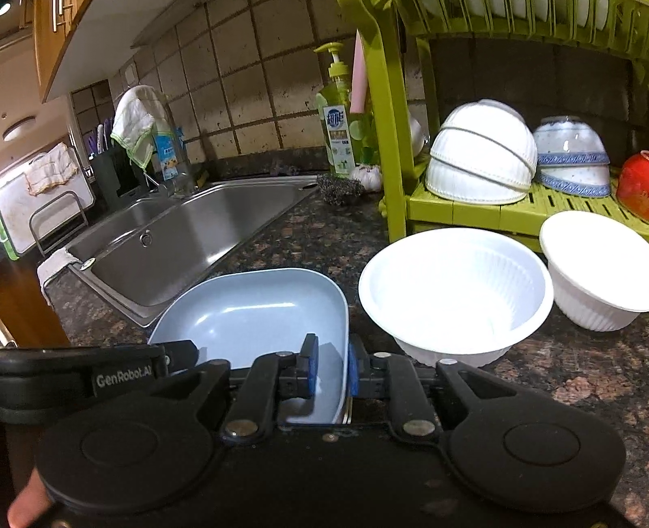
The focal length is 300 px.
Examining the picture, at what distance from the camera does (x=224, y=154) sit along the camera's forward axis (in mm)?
783

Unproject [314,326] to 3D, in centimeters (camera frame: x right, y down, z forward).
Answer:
(-1.0, 3.4, 17.1)

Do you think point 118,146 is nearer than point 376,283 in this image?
No

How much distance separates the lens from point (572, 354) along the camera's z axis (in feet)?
0.540

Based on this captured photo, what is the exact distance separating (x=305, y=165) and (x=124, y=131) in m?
0.416

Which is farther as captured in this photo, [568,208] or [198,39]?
[198,39]

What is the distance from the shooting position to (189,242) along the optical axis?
73.6 cm

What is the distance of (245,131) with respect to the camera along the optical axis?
0.701 m

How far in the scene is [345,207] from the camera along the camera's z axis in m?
0.448

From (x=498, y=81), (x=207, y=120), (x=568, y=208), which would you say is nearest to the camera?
(x=568, y=208)

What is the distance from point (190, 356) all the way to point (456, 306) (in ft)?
0.634

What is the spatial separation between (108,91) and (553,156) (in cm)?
224.9

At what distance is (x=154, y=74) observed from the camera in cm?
72.4

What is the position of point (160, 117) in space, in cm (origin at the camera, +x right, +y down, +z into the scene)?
(-40.7, -35.2, 57.0)

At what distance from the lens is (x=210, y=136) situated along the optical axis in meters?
0.768

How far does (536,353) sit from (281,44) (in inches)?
27.14

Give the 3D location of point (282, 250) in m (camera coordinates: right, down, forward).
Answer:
(-0.061, -0.020, 0.371)

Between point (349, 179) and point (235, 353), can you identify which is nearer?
point (235, 353)

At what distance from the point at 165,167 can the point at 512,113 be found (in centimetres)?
78.0

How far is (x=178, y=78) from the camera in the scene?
0.693 m

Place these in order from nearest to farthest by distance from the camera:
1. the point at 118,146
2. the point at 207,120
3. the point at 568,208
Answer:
the point at 568,208, the point at 207,120, the point at 118,146

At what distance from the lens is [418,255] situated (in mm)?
225

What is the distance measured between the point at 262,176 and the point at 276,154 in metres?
0.064
